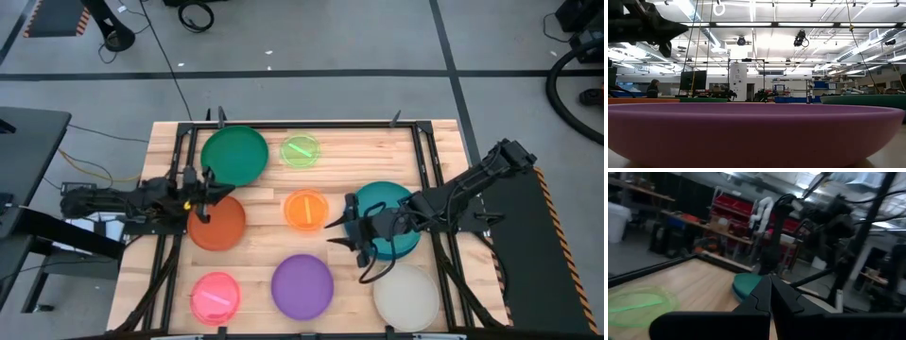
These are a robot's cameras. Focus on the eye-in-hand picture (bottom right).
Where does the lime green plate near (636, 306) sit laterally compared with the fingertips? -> left: 272 mm
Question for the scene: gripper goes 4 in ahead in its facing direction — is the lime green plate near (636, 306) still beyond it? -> yes
